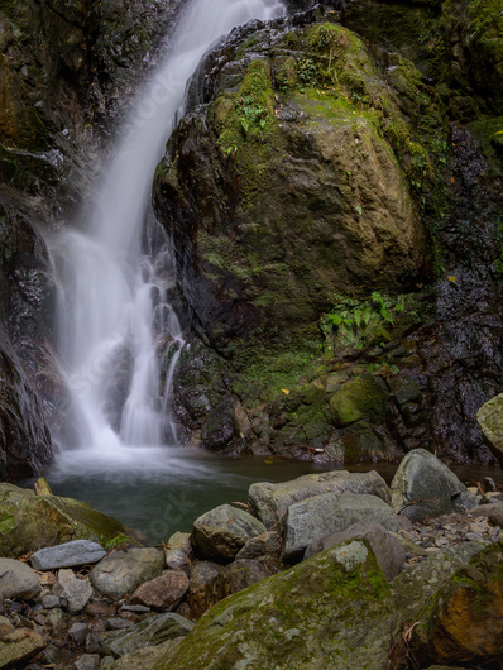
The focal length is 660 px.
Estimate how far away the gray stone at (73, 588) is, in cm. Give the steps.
Edges: (56, 574), (91, 597)
Physical size ≈ 26.2 cm
Apparent size = √((91 - 56)² + (597 - 574)²) = 42 px
Depth = focal length × physical size / apparent size = 660 × 26.2 / 42 = 411.7 cm
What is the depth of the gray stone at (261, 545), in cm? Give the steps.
Edges: (235, 555), (281, 544)
Physical size ≈ 29.8 cm
Apparent size = √((281 - 235)² + (555 - 544)²) = 47 px
Depth = focal length × physical size / apparent size = 660 × 29.8 / 47 = 418.5 cm
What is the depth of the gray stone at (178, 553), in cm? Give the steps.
Edges: (178, 531), (178, 570)
Physical size ≈ 27.4 cm
Apparent size = 570 - 531 = 39 px
Depth = focal length × physical size / apparent size = 660 × 27.4 / 39 = 463.7 cm
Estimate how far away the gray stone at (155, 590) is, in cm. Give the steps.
Edges: (135, 589), (188, 589)
Physical size ≈ 33.3 cm
Apparent size = 188 - 135 = 53 px
Depth = focal length × physical size / apparent size = 660 × 33.3 / 53 = 414.7 cm
